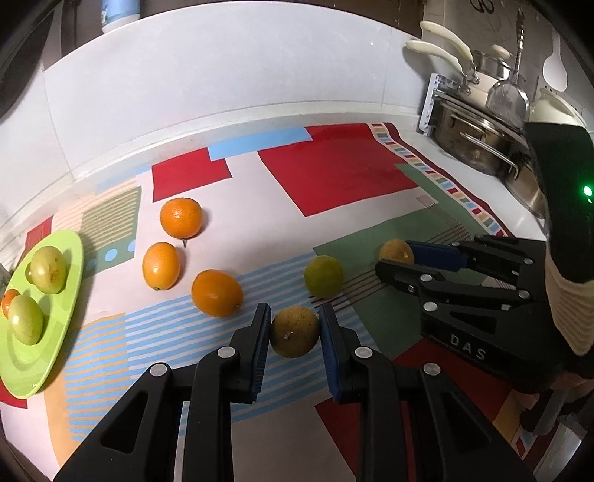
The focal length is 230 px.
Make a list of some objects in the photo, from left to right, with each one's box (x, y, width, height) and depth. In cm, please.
- orange fruit: [142, 242, 38, 48], 14.5 cm
- orange fruit: [160, 198, 42, 42], 17.2 cm
- orange fruit: [191, 270, 52, 48], 13.2 cm
- yellow-green fruit: [270, 306, 50, 52], 10.3 cm
- green lime: [304, 255, 40, 43], 14.6 cm

